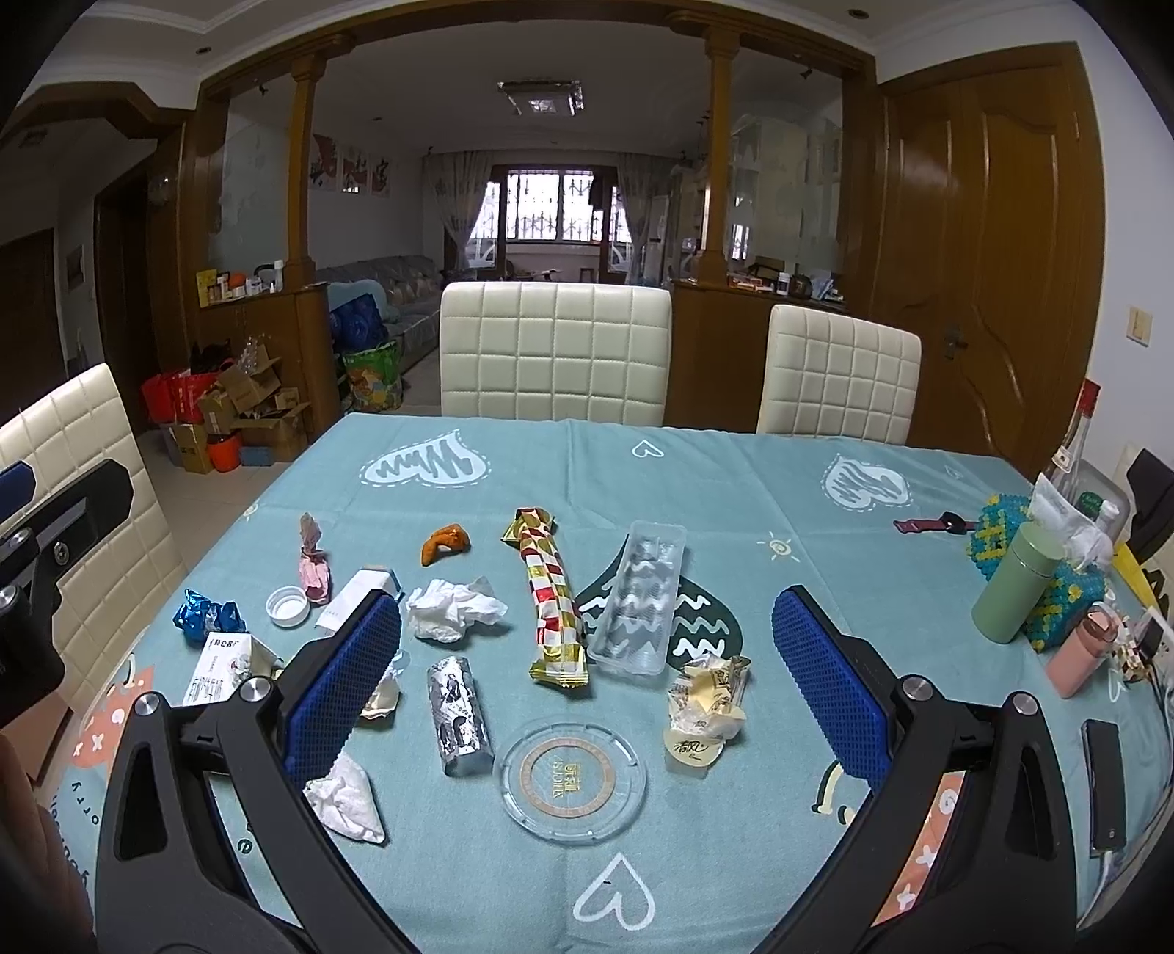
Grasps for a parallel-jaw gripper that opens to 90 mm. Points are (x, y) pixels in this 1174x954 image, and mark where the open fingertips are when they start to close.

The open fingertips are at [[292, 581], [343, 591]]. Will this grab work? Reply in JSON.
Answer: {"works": true}

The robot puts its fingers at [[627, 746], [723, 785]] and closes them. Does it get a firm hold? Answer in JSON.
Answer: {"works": false, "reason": "slips"}

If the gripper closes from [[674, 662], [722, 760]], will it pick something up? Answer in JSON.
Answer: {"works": true}

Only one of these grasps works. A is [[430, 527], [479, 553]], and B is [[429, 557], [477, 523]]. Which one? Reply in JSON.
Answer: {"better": "A", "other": "finger_hits_object"}

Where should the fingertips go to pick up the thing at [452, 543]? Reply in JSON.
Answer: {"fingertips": [[401, 562], [482, 532]]}

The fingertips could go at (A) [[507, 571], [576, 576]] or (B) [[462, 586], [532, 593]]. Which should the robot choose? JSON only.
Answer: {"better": "A", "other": "finger_hits_object"}

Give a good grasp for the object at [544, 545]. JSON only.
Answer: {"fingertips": [[514, 594], [577, 588]]}

